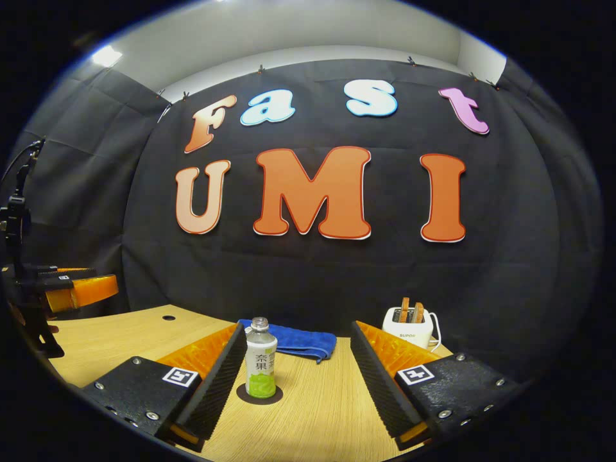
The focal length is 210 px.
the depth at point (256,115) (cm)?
66.5
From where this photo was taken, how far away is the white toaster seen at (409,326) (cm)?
33.8
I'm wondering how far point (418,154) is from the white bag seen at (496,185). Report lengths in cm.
not visible
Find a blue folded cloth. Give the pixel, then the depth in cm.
(294,342), 47.5 centimetres
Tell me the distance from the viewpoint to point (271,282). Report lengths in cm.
58.3
